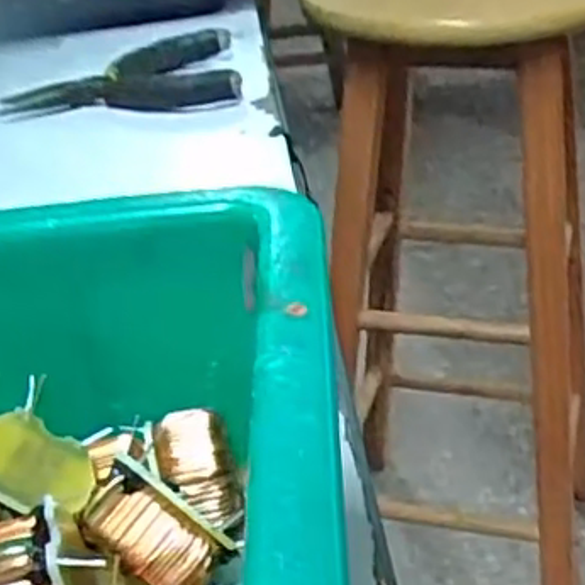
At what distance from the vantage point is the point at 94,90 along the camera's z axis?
20.50 inches

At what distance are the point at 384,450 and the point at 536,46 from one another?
71.0 cm

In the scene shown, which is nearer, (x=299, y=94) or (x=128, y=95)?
(x=128, y=95)

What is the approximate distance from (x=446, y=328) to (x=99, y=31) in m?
0.44

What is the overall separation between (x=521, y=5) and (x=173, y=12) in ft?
0.93

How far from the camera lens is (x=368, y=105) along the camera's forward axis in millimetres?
1245

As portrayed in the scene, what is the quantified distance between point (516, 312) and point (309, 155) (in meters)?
0.82

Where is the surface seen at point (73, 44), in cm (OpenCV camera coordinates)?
(-14.2, -16.1, 64.7)

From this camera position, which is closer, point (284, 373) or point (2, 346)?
point (284, 373)

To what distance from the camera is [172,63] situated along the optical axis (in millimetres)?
555

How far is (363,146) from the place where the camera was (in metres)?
1.32

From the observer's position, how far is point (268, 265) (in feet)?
0.62

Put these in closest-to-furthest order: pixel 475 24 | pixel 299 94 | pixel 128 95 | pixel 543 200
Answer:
pixel 128 95
pixel 475 24
pixel 543 200
pixel 299 94

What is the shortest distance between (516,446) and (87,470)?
120.5cm

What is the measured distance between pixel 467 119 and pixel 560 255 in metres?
1.20

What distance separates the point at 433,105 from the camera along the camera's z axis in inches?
82.40

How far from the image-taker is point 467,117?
2.16 meters

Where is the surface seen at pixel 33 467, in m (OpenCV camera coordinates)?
(-0.053, 0.035, 0.196)

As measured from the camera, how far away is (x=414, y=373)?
4.045ft

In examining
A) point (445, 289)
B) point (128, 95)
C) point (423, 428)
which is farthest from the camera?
point (445, 289)

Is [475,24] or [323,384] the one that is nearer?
[323,384]

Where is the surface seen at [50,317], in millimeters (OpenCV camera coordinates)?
(-57, 6, 229)

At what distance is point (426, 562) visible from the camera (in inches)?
46.90
